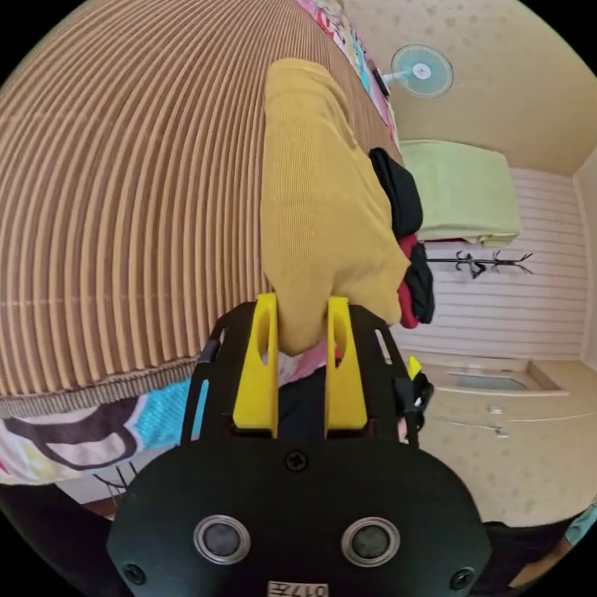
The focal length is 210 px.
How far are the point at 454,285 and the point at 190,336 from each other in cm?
241.5

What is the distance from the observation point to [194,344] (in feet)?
0.400

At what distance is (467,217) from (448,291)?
2.660 feet

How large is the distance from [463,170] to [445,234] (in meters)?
0.668

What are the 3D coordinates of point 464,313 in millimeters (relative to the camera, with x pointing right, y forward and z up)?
(1808, 1821, -162)

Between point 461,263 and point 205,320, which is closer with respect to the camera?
point 205,320

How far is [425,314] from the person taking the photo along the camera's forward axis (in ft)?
1.892

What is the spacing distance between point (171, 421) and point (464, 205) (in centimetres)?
224.9

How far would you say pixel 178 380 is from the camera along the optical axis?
0.112m

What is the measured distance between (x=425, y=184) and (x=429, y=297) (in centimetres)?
161.3

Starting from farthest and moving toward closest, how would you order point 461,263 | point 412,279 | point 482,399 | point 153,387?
point 461,263
point 482,399
point 412,279
point 153,387

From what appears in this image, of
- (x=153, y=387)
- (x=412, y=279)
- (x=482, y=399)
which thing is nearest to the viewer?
(x=153, y=387)

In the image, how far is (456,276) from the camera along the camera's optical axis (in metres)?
1.776

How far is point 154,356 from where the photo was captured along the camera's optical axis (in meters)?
0.100

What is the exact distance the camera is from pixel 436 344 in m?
2.064

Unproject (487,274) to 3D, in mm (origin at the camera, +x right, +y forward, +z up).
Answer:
(1940, 1578, 250)

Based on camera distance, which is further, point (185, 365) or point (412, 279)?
point (412, 279)

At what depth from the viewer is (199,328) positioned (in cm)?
12.6

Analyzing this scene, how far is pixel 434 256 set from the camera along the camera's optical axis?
1823 mm

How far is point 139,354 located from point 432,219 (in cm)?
209.4

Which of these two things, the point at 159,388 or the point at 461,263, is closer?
the point at 159,388

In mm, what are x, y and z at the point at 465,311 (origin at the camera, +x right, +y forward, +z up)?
(1816, 1807, -137)

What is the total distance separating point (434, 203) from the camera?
1516 millimetres
